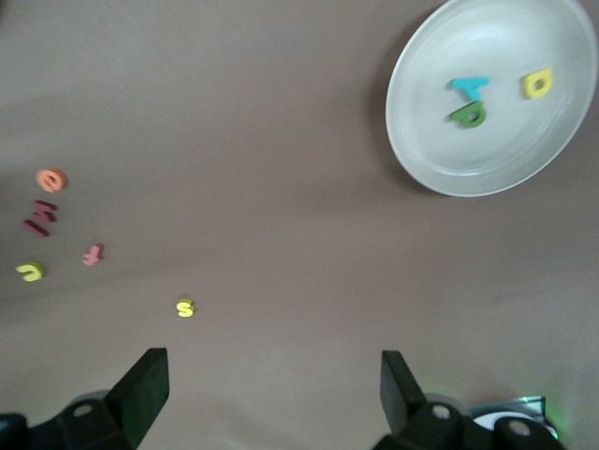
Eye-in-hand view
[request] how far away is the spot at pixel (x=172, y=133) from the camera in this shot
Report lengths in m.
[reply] The spot at pixel (x=172, y=133) sits about 0.392 meters away.
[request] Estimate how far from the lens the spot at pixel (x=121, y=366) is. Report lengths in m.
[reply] 0.551 meters or so.
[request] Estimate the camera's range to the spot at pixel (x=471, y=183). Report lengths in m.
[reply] Its depth is about 0.398 meters.
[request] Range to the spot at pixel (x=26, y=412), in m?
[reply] It's roughly 0.601 meters from the lens.
